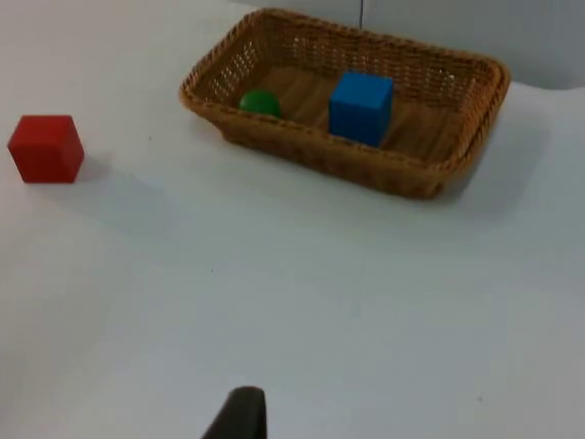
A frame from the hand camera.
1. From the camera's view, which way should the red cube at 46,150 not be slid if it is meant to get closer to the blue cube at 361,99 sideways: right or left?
left
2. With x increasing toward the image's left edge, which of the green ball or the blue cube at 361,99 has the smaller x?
the blue cube
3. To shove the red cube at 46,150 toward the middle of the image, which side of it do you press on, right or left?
left
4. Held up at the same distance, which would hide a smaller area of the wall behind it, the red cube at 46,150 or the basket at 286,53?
the red cube
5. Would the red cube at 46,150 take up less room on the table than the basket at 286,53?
yes
